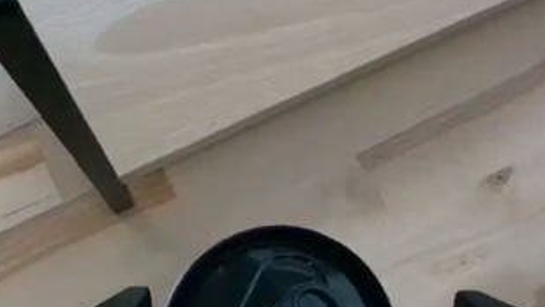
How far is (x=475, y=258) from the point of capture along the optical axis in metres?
0.302

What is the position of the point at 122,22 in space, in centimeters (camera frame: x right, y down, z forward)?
(-7.0, -6.0, 27.0)

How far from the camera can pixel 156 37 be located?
26.9cm

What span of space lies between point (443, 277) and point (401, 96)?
103mm

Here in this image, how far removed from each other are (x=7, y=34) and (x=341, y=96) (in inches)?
8.62

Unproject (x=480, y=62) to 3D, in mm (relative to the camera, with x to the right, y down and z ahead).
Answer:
(121, -52, 344)

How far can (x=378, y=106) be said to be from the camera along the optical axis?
325mm

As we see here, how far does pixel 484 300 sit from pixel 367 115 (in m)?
0.229

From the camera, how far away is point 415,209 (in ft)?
1.008

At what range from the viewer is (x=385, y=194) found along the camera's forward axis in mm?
307

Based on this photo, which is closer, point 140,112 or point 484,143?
point 140,112

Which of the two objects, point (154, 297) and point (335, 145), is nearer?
point (154, 297)

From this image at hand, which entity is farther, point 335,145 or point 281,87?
point 335,145

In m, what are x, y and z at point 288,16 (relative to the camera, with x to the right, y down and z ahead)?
(0.007, -0.065, 0.283)

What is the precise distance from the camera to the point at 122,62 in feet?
0.862

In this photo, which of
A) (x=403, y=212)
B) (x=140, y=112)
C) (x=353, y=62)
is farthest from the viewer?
(x=403, y=212)

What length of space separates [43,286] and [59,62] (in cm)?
10.6

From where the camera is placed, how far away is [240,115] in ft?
0.859

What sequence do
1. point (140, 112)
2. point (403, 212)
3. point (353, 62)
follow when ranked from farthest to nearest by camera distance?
point (403, 212) > point (353, 62) > point (140, 112)

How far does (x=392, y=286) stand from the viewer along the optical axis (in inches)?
11.45

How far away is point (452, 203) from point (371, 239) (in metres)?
0.050

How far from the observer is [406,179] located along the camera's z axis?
312 millimetres
